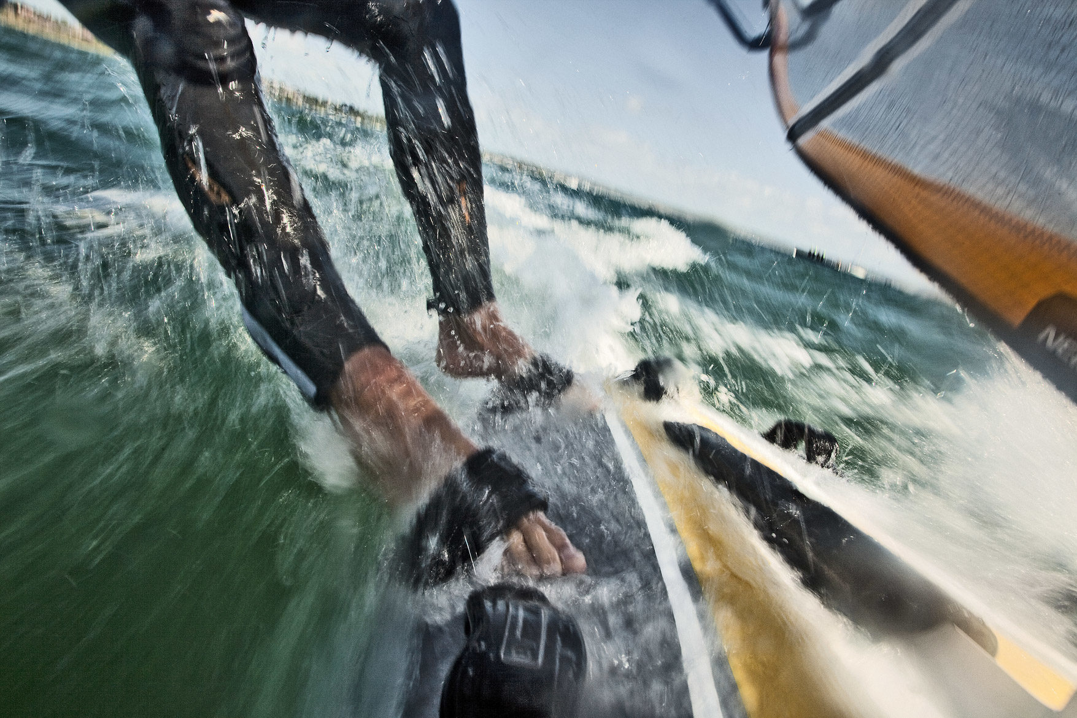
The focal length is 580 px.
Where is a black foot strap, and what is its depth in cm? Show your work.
Pixel: (467, 516)
Edge pixels: (413, 569), (519, 466)
Size in the image = √((519 − 413)² + (569 − 466)²) = 148 px
True size ≈ 15.0 cm
Depth = focal length × true size / size in the image = 580 × 15.0 / 148 = 58.8 cm
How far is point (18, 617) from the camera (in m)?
0.49
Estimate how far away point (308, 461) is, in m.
0.77
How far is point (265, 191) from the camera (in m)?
0.64
